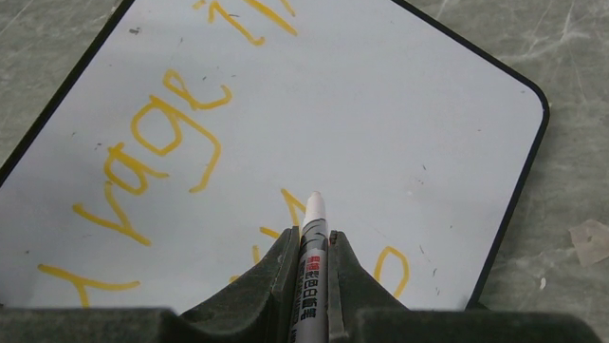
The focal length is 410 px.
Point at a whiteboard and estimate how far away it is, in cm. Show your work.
Position in the image: (266, 86)
Endpoints: (27, 135), (540, 135)
Size in pixels = 540 − 27 = 513 px
True size ≈ 34.6 cm
Distance from the camera = focal length × true size ÷ size in pixels = 410 × 34.6 ÷ 513 = 27.7 cm
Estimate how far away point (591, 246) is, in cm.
30.3
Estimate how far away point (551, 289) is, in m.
0.30
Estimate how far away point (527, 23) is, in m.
0.39
